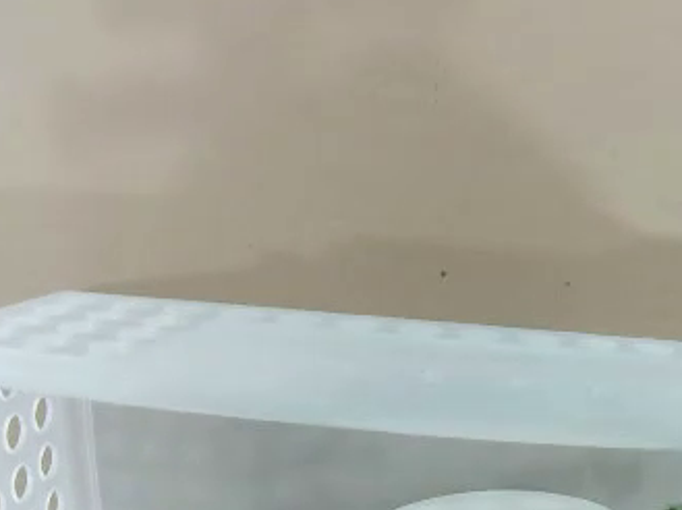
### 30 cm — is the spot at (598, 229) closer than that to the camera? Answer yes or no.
yes

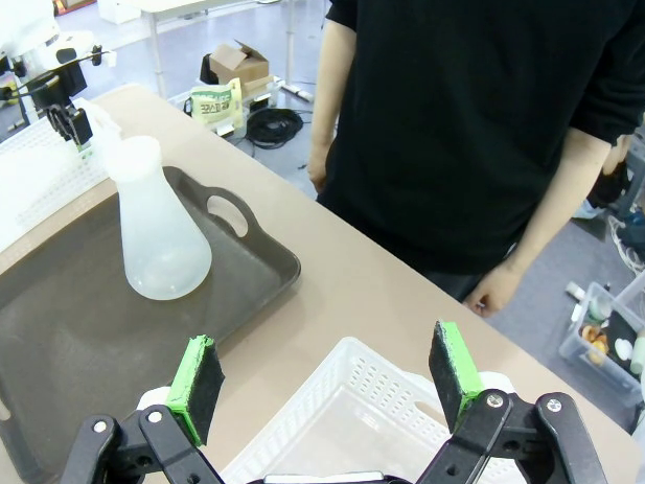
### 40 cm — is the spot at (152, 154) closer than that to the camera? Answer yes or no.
yes

